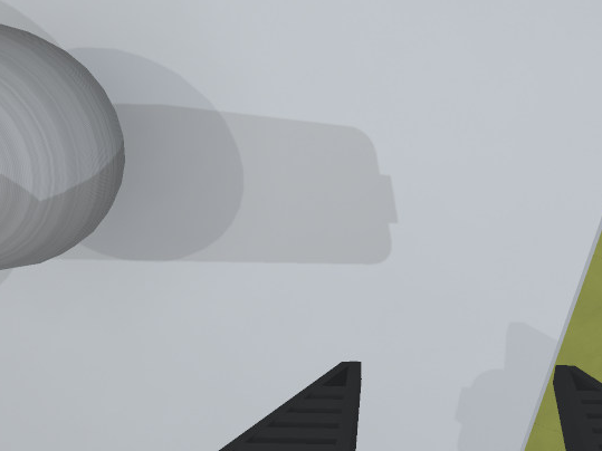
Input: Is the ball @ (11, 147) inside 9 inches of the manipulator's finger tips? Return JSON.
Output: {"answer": true}
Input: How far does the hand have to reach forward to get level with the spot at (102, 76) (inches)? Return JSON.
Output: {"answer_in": 2.9}
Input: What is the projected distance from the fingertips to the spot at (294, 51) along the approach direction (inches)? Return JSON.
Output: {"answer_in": 2.9}
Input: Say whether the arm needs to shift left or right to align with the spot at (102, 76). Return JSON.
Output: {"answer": "left"}
